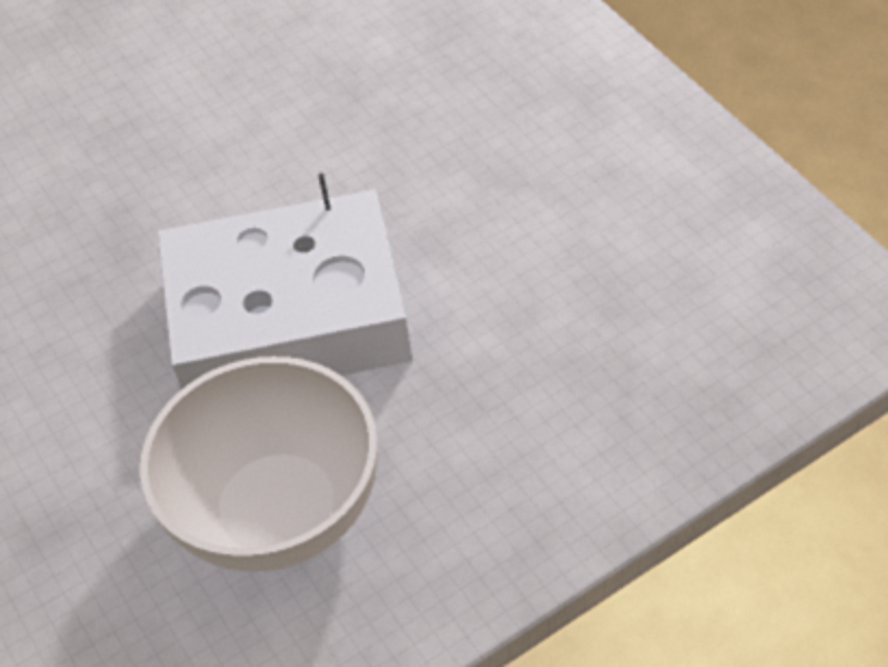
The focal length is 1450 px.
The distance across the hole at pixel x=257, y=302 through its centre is 2.0 cm.
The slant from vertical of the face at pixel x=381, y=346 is 0 degrees.
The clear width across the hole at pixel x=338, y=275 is 3.4 cm.
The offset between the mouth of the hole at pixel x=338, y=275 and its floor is 0.7 cm.
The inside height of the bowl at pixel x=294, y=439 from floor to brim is 5.7 cm.
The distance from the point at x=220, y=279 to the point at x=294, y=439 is 12.0 cm.
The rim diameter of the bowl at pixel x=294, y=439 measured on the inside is 12.6 cm.
